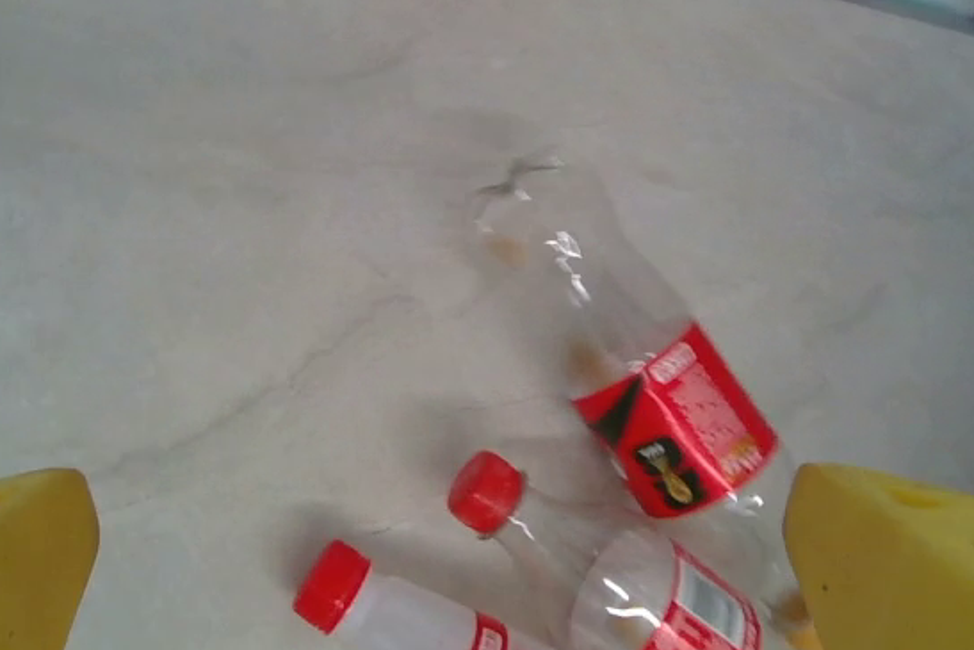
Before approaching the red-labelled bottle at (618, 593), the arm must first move 72 mm right and 169 mm down.
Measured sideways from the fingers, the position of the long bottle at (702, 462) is 111 mm right.
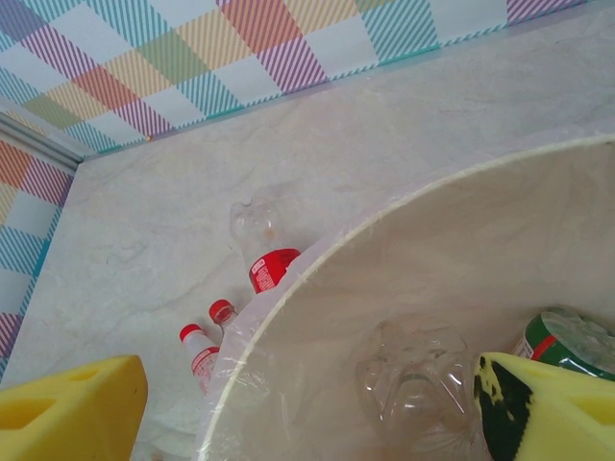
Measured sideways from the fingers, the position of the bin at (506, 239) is 84 mm right.
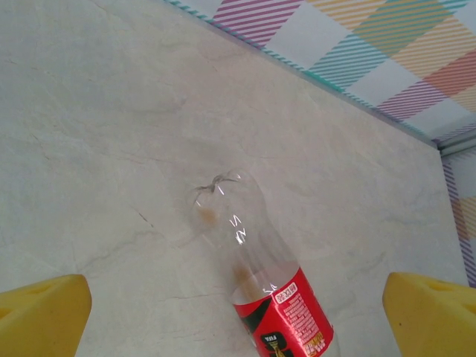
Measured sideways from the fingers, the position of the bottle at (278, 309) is 35 mm right.
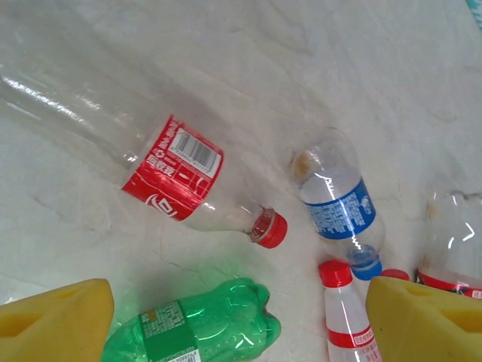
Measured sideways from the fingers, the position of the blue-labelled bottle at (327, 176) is 78 mm right.
